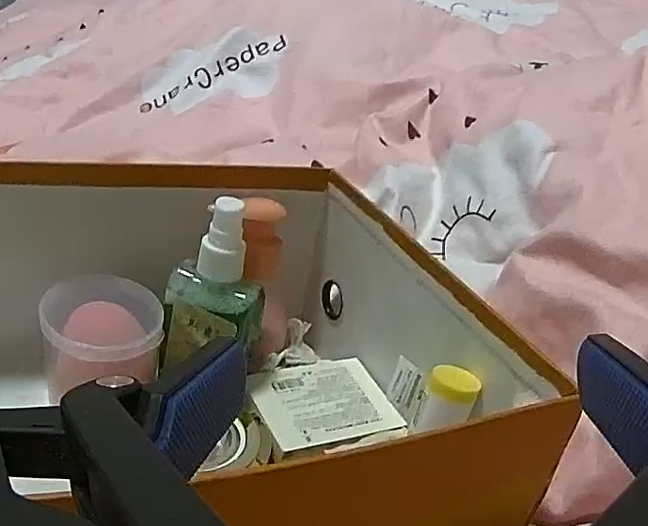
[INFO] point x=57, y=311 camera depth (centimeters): 34.0
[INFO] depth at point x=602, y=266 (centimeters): 34.4
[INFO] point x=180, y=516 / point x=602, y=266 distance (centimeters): 31.5
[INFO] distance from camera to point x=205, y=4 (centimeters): 76.3
